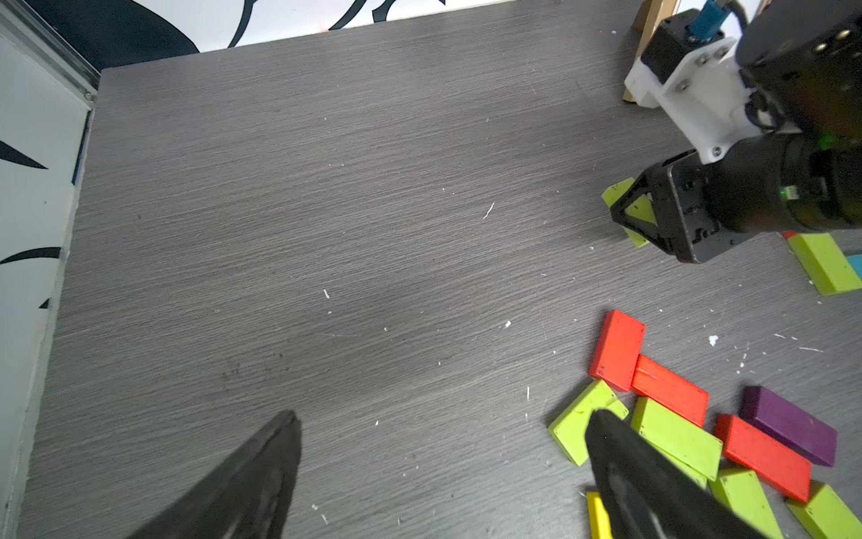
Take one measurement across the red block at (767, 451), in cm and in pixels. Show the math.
True size ≈ 2.9 cm
Edges: (755, 471), (775, 440)
Size in pixels = √((775 − 755)² + (471 − 440)²) = 37 px
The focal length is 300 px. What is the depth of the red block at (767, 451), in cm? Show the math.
Depth = focal length × true size ÷ size in pixels = 300 × 2.9 ÷ 37 = 23.5 cm
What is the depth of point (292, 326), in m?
0.280
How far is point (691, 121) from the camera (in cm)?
20.1
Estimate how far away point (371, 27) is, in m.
0.457
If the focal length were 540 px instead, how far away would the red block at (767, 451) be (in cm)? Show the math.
Depth = focal length × true size ÷ size in pixels = 540 × 2.9 ÷ 37 = 42.3 cm
